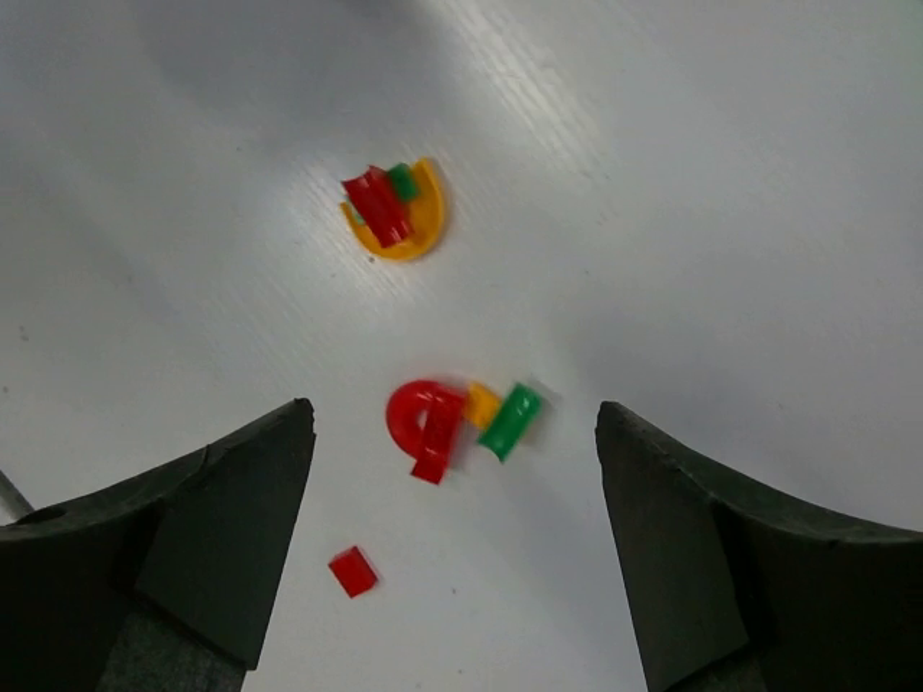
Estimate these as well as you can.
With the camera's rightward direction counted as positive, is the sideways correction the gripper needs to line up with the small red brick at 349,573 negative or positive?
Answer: Negative.
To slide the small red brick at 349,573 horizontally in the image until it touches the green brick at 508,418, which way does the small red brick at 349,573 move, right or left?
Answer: Right.
